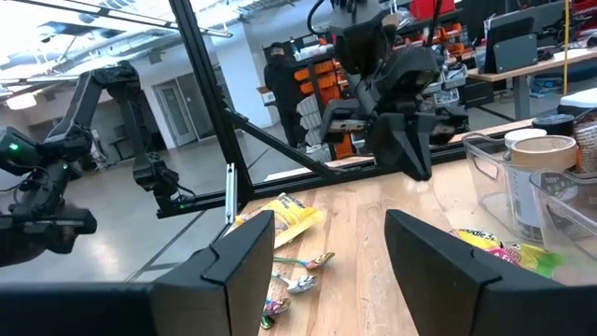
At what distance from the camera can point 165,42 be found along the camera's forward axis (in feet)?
16.48

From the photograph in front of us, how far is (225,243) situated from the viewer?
77mm

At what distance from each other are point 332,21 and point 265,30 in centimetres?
500.8

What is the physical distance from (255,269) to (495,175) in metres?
0.41

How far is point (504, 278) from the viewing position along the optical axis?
59 millimetres

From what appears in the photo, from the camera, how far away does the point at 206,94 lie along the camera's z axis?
2.265 ft

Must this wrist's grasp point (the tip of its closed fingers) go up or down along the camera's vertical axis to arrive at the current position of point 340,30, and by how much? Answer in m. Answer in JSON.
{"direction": "up", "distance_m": 0.181}

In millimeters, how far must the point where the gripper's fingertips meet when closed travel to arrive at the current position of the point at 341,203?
509

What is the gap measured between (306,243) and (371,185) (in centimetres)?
22.8

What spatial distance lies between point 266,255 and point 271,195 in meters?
0.68

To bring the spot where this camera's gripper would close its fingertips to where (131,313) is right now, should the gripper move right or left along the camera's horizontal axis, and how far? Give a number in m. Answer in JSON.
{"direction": "left", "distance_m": 0.030}

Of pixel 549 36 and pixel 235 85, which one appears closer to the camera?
pixel 549 36

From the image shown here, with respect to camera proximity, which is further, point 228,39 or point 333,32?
point 228,39

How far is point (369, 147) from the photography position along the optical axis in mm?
367

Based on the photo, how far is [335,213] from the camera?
58.3 cm

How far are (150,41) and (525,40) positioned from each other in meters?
5.15

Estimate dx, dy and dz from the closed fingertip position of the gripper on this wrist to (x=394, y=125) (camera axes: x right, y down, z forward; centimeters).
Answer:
(9.5, -6.7, 22.6)

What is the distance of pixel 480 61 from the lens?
2.08 meters

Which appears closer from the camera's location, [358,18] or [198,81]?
[358,18]

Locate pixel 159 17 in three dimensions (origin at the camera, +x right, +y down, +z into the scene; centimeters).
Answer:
(-209.4, -228.2, 447.5)

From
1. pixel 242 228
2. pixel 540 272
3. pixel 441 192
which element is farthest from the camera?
pixel 441 192

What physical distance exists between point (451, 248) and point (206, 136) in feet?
18.80

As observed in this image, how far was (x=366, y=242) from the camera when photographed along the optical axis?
46.3cm

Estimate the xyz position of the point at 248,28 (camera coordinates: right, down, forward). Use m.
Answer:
(-0.833, -2.301, 4.895)

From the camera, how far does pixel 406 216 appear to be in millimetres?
97

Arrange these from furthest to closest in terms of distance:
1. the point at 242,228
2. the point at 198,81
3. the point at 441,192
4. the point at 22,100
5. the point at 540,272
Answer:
the point at 22,100
the point at 198,81
the point at 441,192
the point at 540,272
the point at 242,228

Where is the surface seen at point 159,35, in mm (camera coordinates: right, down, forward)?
(-2313, -2227, 4948)
